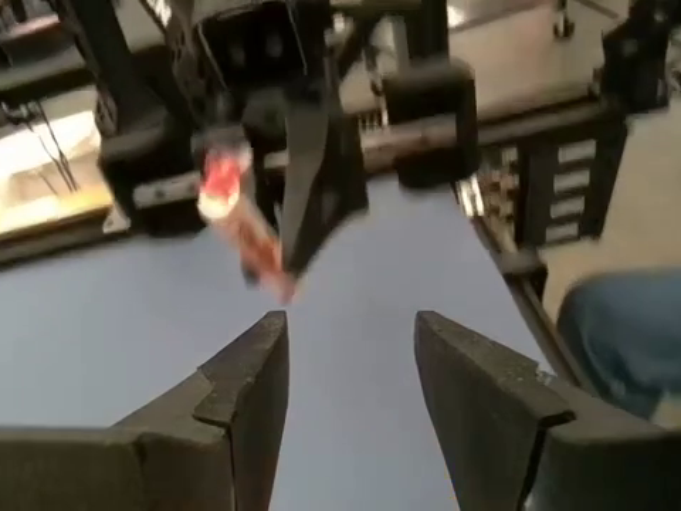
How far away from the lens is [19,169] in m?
1.548

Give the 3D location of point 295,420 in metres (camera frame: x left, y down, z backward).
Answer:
(0.035, 0.129, -0.356)

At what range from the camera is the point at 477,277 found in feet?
1.417

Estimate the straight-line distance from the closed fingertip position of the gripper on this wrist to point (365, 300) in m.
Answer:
0.328

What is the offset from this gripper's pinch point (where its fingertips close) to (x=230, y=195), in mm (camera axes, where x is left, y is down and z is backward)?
(35, -37, -20)

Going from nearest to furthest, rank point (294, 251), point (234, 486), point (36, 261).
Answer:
point (234, 486) → point (294, 251) → point (36, 261)

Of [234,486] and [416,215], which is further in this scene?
[416,215]

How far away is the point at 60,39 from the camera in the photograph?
2.853 ft

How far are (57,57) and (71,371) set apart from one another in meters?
0.725

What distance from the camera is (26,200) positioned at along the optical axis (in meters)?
1.620

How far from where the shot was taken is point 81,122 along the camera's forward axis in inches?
63.17

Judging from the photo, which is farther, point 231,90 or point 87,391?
point 87,391

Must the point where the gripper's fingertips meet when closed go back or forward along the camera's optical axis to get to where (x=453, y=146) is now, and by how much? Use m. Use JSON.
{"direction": "forward", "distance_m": 0.116}

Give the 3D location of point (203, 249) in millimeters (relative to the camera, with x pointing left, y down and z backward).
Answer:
(166, -8, -547)

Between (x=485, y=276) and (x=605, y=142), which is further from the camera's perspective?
(x=605, y=142)

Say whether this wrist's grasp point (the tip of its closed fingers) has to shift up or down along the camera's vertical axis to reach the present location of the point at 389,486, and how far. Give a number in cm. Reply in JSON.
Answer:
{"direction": "down", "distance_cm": 13.5}

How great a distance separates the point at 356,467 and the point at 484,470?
0.884ft

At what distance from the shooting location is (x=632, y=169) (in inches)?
69.36

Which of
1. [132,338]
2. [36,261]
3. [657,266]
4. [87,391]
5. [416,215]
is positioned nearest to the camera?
[87,391]

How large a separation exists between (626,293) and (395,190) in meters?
0.324

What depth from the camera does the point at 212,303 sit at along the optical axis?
475mm

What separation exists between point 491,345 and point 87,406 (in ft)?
1.399

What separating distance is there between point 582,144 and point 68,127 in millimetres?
1639

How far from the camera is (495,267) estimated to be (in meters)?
0.436

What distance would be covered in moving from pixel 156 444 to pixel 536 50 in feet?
10.116

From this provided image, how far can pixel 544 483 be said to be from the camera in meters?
0.061

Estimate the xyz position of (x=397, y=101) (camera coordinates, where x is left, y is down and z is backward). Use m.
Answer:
(-0.026, -0.071, -0.215)
